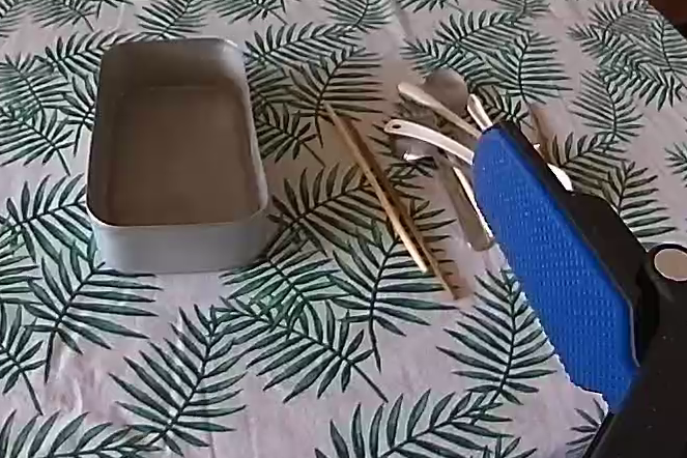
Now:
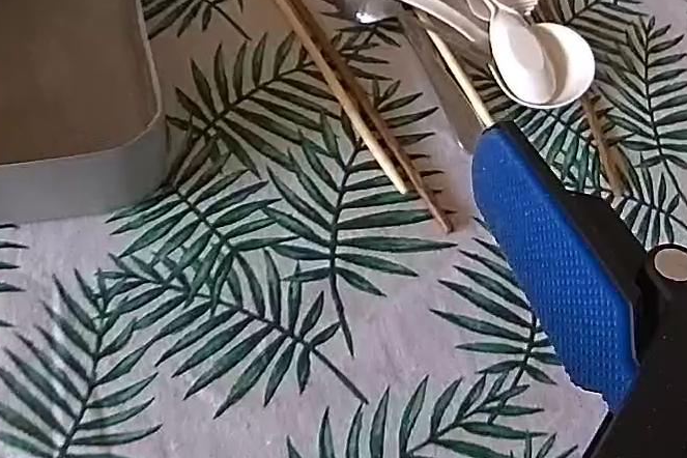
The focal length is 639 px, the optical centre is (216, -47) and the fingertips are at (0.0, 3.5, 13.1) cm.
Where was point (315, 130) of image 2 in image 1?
[367, 229]
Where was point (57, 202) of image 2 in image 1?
[185, 261]
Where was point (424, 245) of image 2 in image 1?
[436, 306]
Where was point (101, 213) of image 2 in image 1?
[216, 271]
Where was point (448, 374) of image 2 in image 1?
[445, 389]
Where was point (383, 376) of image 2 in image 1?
[400, 386]
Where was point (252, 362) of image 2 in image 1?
[311, 369]
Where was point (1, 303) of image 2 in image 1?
[141, 323]
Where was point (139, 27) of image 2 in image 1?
[252, 151]
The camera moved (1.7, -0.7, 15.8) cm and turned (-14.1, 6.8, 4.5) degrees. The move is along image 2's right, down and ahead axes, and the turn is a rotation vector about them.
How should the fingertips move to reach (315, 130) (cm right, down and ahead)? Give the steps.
In image 1: (367, 229)
Lens distortion: too large to triangulate
Estimated depth ~ 31.7 cm
Right of the camera ~ 5.1 cm
Down from the camera ~ 9.1 cm
Offset = (right, down, depth) - fingertips = (5.1, 9.1, 31.7) - (0.0, 3.5, 13.1) = (5.1, 5.6, 18.6) cm
Between the fingers? no
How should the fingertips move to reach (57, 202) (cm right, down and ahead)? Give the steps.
In image 1: (185, 261)
Lens distortion: too large to triangulate
Estimated depth ~ 26.6 cm
Right of the camera ~ -7.2 cm
Down from the camera ~ 11.2 cm
Offset = (right, down, depth) - fingertips = (-7.2, 11.2, 26.6) - (0.0, 3.5, 13.1) = (-7.2, 7.7, 13.5) cm
Between the fingers? no
